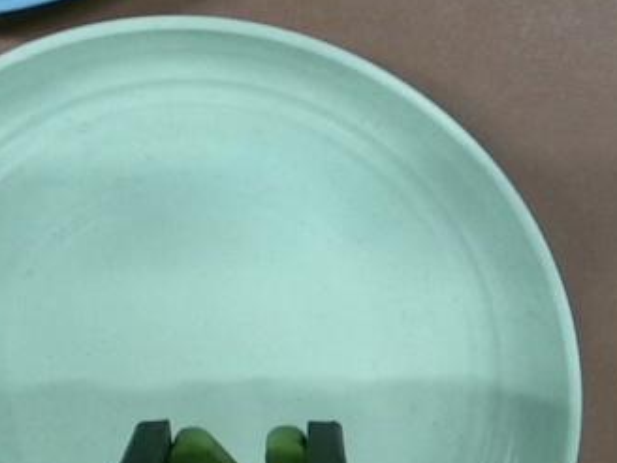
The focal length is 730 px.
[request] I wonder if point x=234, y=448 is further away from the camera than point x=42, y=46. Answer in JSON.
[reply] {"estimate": true}
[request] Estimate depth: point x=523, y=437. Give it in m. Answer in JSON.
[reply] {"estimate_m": 0.199}
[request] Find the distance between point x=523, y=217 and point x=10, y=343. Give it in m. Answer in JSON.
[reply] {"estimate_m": 0.141}
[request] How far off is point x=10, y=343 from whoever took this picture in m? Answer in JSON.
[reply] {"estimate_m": 0.200}
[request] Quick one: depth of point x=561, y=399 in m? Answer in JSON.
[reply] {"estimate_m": 0.190}
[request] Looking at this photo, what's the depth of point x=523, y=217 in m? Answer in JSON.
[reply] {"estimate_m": 0.179}
